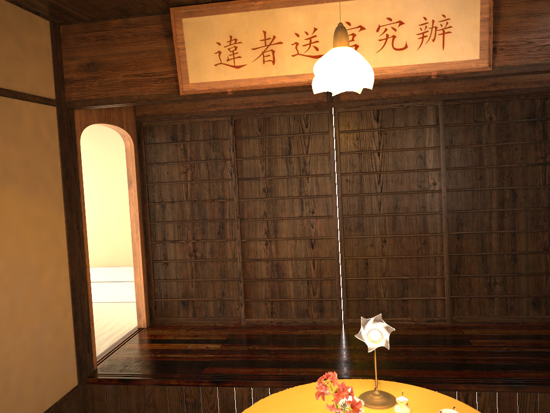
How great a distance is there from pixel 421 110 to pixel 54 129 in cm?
299

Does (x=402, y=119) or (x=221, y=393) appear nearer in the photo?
(x=221, y=393)

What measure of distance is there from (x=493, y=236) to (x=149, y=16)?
3.37 metres

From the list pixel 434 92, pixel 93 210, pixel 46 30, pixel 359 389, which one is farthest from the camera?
pixel 93 210

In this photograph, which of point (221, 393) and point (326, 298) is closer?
point (221, 393)

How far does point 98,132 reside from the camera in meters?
7.77

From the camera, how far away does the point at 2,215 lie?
2788mm

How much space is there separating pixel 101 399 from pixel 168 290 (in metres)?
1.33

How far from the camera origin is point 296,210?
4433mm

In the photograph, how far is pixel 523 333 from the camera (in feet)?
13.1

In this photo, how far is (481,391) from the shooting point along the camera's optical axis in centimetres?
313

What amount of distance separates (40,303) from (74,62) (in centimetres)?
169

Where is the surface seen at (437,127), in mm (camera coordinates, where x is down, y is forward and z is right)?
(-572, 4198, 1433)

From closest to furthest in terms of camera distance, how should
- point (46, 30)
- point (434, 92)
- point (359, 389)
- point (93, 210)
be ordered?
point (359, 389)
point (46, 30)
point (434, 92)
point (93, 210)

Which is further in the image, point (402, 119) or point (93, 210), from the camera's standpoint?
point (93, 210)

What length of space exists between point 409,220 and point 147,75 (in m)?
2.54

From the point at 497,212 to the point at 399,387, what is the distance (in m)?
2.23

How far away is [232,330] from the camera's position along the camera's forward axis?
4422mm

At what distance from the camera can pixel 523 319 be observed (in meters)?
4.21

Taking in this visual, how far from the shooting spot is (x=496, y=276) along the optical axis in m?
4.24

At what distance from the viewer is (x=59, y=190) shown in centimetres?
335

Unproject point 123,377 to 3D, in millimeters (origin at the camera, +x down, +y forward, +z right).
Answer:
(1371, 3541, -1128)

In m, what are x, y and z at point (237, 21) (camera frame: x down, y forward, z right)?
(-1.13, 3.13, -0.25)
